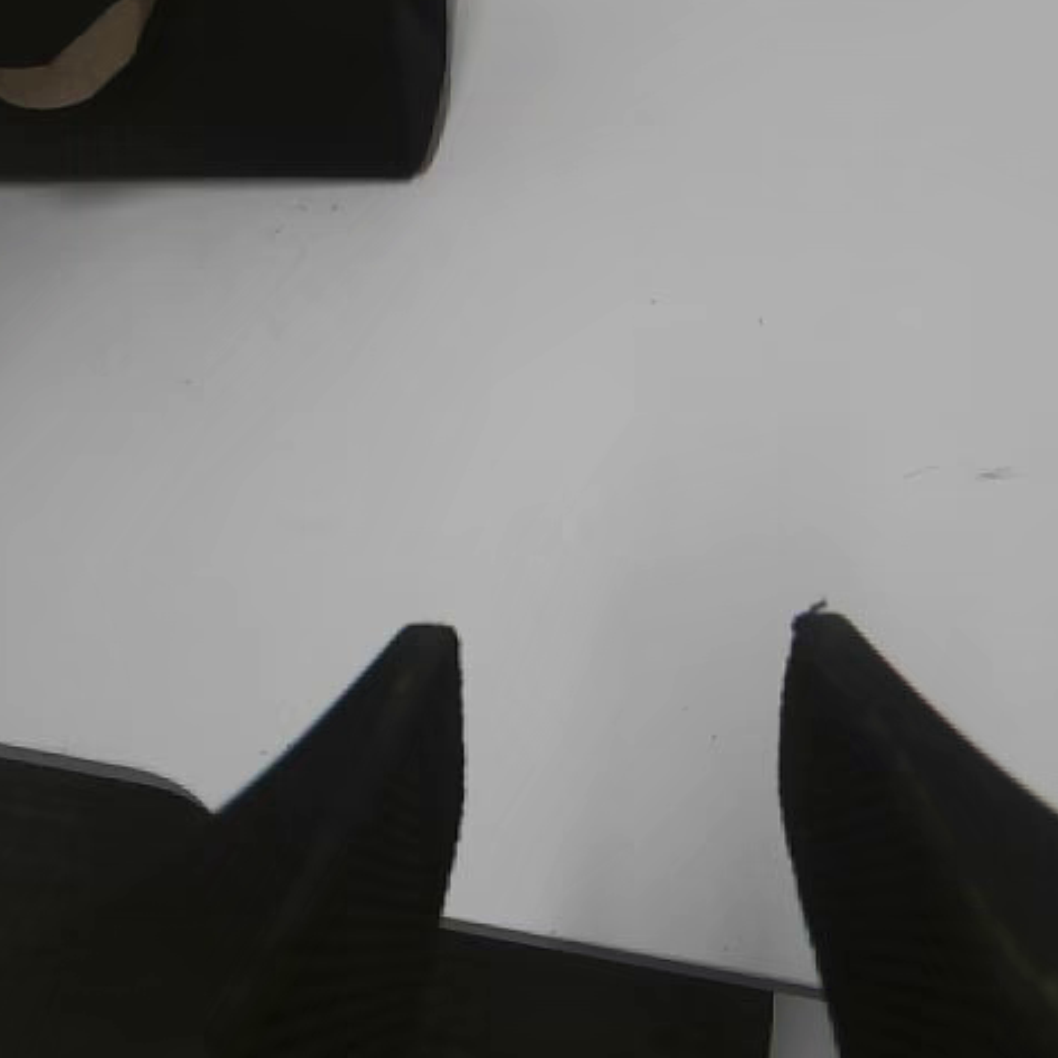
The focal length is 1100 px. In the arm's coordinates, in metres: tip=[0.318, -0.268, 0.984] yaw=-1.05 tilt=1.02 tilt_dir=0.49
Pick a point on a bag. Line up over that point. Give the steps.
Bag: at (256, 84)
Where the gripper would land: (578, 1012)
Gap right in the picture ≈ -0.125 m
Gap up in the picture ≈ 0.314 m
Picture right, in the arm's axes = (cos(yaw), sin(yaw)) = (cos(-1.05), sin(-1.05)) = (0.498, -0.867)
Picture up, in the arm's axes = (-sin(yaw), cos(yaw)) = (0.867, 0.498)
Move = gap right × picture right + gap up × picture up = -0.125 × (0.498, -0.867) + 0.314 × (0.867, 0.498) = (0.210, 0.265) m
Target = tip + move = (0.318, -0.268) + (0.210, 0.265) = (0.528, -0.003) m
Distance to move = √(0.210² + 0.265²) = 0.338 m
Lined up to begin with (within 0.02 m)? 0.338 ≥ 0.02, so no
